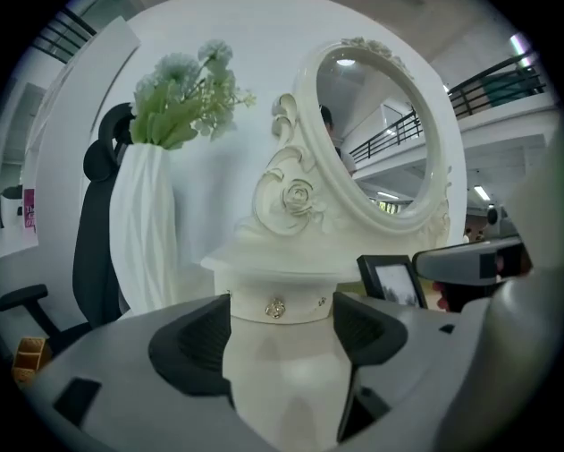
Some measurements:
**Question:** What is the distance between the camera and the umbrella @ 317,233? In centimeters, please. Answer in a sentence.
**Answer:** The camera can't see the umbrella from here.

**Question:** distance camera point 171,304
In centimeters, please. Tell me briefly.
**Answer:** 11.1cm, roughly.

